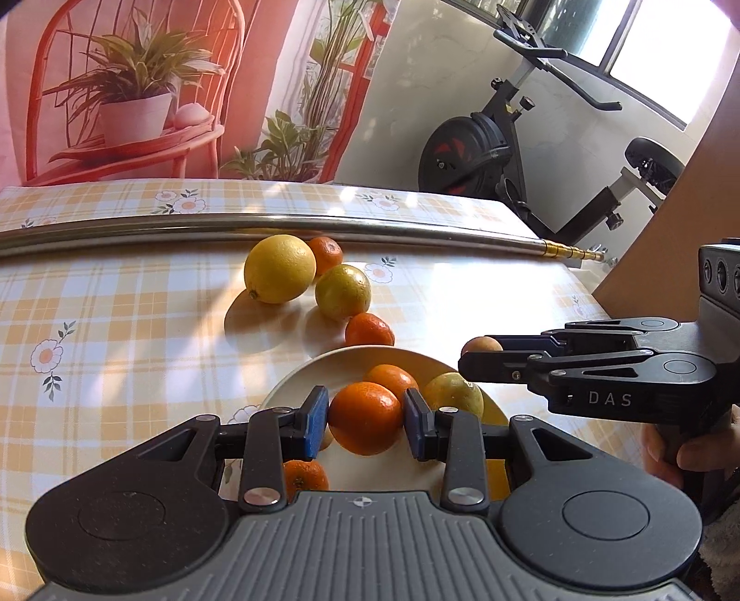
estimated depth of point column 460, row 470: 71 mm
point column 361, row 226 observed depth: 361 mm
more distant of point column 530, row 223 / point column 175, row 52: point column 530, row 223
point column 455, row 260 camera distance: 420 mm
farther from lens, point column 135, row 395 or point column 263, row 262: point column 263, row 262
